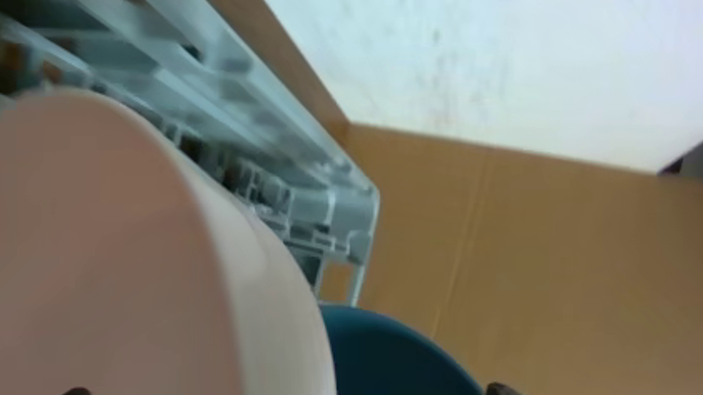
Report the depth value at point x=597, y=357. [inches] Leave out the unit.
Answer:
24.2
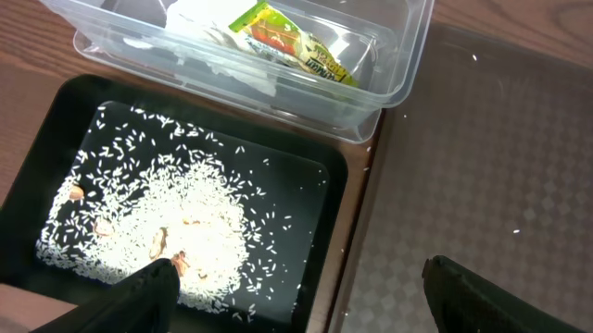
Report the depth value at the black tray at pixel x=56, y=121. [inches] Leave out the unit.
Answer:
10.8
